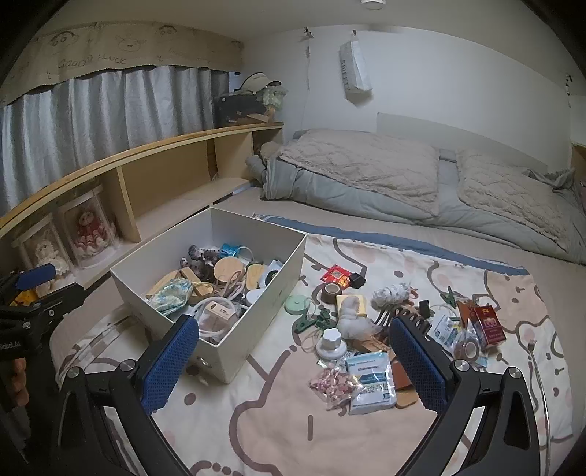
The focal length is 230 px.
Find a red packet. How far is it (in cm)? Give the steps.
Pixel: (336, 275)
Edges: (326, 271), (349, 282)
Size in pixels = sqrt((349 - 326)^2 + (282 - 271)^2) = 25 px
True size ≈ 5.9 cm
Depth = focal length * true size / size in pixels = 230 * 5.9 / 25 = 54.3 cm
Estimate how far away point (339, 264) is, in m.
0.542
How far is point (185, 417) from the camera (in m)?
0.221
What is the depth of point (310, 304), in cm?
43.3
